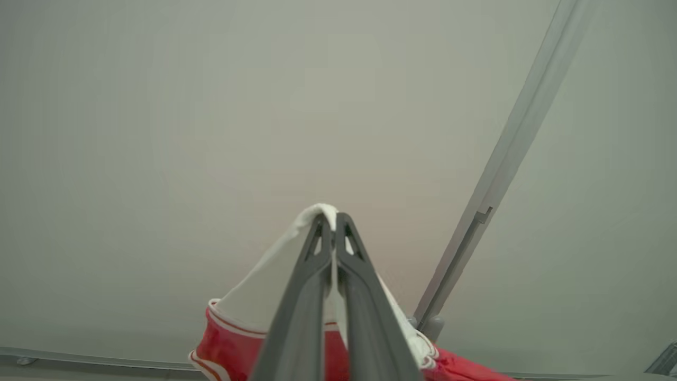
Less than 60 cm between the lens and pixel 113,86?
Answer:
yes
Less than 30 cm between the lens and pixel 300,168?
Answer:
no
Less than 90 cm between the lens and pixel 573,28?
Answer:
yes
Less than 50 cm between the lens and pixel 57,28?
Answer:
yes
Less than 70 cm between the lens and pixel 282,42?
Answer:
yes
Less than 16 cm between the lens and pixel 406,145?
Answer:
no
